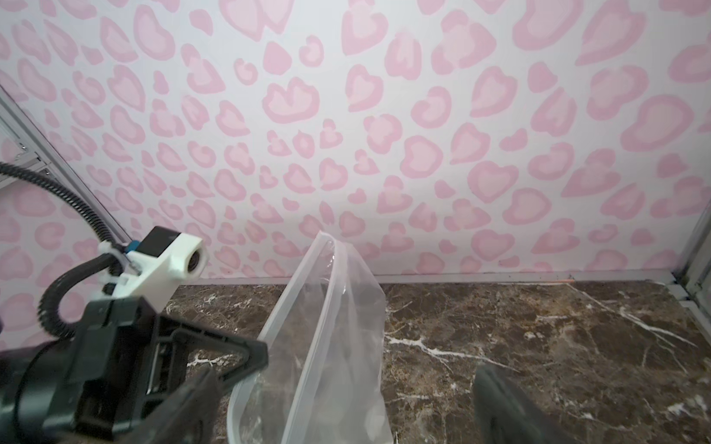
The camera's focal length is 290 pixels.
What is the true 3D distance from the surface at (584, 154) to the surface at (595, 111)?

The distance of the surface at (584, 154) from the surface at (595, 111) is about 59 millimeters.

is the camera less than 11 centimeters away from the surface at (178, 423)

Yes

